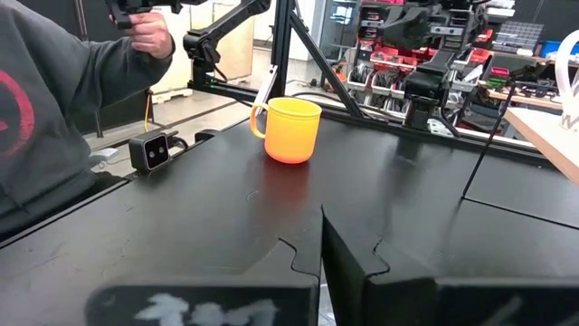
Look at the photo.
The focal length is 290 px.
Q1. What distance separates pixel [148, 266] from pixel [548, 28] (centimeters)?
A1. Roughly 420.0 cm

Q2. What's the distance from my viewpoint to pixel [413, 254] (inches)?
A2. Roughly 12.9 in

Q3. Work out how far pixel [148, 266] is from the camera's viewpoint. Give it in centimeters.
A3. Roughly 27.2 cm

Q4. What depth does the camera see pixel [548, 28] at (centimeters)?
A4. Roughly 300.9 cm

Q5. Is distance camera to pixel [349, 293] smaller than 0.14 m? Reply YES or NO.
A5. YES

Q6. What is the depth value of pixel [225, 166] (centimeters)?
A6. Roughly 46.2 cm

